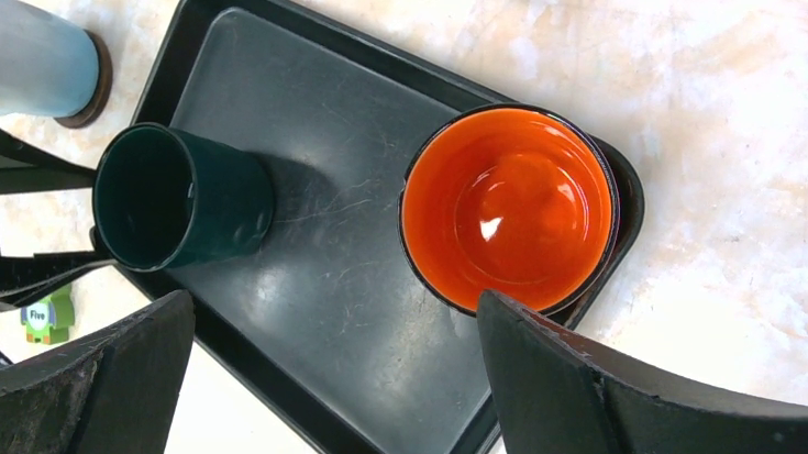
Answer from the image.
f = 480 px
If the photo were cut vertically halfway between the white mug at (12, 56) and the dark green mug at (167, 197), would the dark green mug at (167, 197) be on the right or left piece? right
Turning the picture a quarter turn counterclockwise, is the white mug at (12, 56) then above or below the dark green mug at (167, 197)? below
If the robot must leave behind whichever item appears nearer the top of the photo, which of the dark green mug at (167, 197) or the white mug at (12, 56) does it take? the dark green mug
